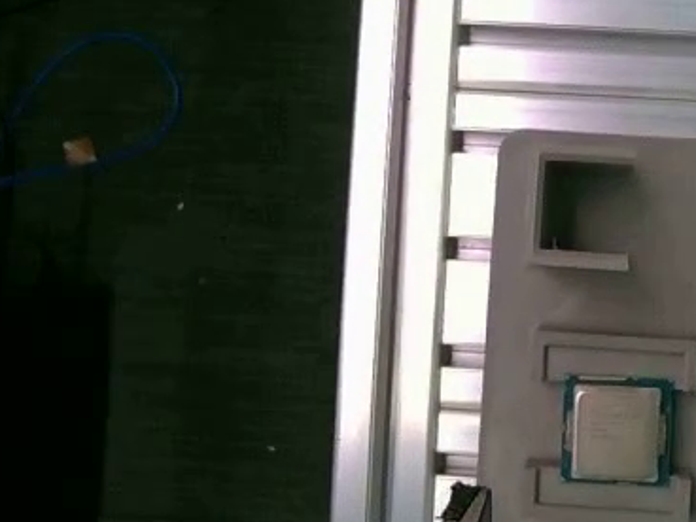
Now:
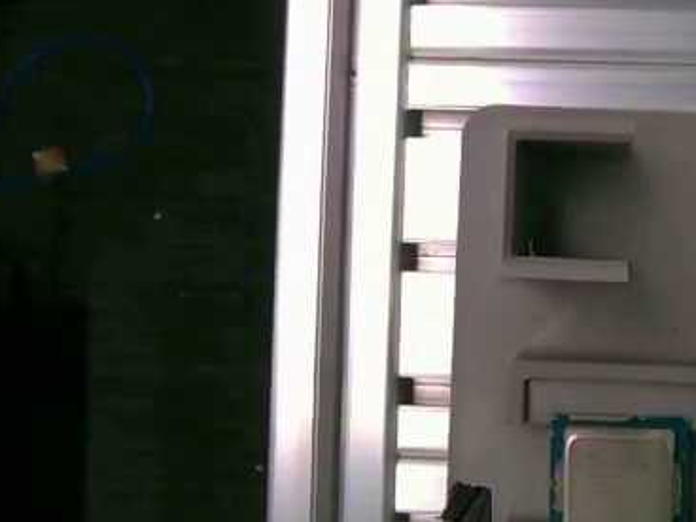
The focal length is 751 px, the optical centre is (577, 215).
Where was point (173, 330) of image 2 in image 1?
[192, 315]
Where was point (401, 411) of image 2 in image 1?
[444, 371]
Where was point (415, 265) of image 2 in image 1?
[455, 255]
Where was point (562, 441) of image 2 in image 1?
[573, 396]
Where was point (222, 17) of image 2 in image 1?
[246, 19]
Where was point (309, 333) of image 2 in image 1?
[371, 307]
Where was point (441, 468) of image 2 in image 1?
[475, 418]
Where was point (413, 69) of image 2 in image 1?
[459, 97]
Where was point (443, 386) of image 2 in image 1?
[476, 353]
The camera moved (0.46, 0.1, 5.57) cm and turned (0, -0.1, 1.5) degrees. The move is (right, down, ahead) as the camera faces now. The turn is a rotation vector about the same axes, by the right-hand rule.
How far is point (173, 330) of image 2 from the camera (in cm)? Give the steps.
Same point in image 1: (192, 315)
Lens distortion: small
Without the rotation = (192, 315) rotated by (0, 0.1, -1.5) degrees = (196, 325)
Disparity in x = 196 - 173 = 23 px
Pixels from centre = 196 - 577 = -381 px
Depth = (focal length * move right - pixels from centre * move ahead) / disparity = (751 * 0.46 - (-381) * 5.57) / 23 = (345.46 - (-2122.17)) / 23 = 2467.63 / 23 = 107.3 cm
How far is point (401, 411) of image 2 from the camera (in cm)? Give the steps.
Same point in image 1: (444, 371)
Lens distortion: small
Without the rotation = (444, 371) rotated by (0, 0.1, -1.5) degrees = (449, 374)
Disparity in x = 449 - 401 = 48 px
Pixels from centre = 449 - 577 = -128 px
Depth = (focal length * move right - pixels from centre * move ahead) / disparity = (751 * 0.46 - (-128) * 5.57) / 48 = (345.46 - (-712.96)) / 48 = 1058.42 / 48 = 22.1 cm
